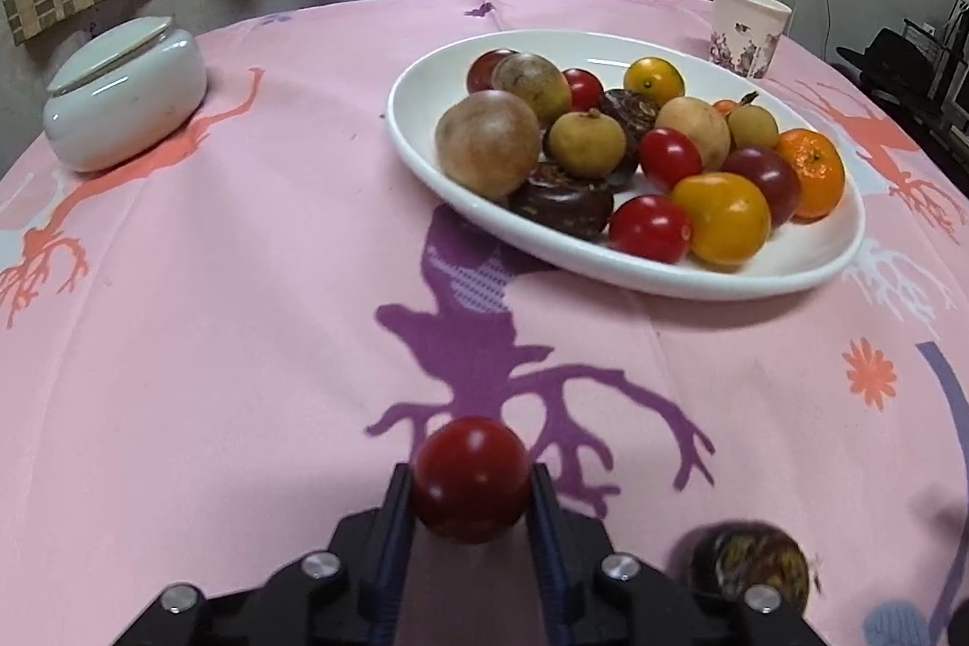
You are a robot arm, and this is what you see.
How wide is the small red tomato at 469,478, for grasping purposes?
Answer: Approx. 2.7 centimetres.
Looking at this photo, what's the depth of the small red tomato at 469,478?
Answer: Approx. 10.4 centimetres.
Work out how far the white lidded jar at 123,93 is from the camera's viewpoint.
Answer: Approx. 21.8 centimetres.
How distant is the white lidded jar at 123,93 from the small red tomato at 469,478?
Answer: Approx. 32.4 centimetres.
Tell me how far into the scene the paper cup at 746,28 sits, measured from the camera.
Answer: Approx. 26.8 centimetres.
